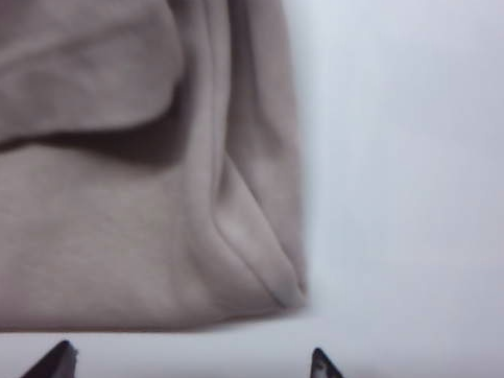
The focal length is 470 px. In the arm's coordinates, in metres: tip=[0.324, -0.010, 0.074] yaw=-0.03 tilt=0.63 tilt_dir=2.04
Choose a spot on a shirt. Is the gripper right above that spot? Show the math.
Shirt: at (53, 206)
Where the gripper would land: (246, 308)
Offset right in the image ≈ -0.068 m
Offset up in the image ≈ 0.024 m
Image right, in the arm's axes = (cos(yaw), sin(yaw)) = (cos(-0.03), sin(-0.03)) = (1.000, -0.030)
Image up, in the arm's axes = (-sin(yaw), cos(yaw)) = (0.030, 1.000)
Move = offset right × image right + offset up × image up = -0.068 × (1.000, -0.030) + 0.024 × (0.030, 1.000) = (-0.067, 0.026) m
New position = tip + move = (0.324, -0.010) + (-0.067, 0.026) = (0.257, 0.016) m
Length of the move = √((-0.067)² + 0.026²) = 0.072 m
Lined up (within 0.02 m)? 0.072 ≥ 0.02, so no
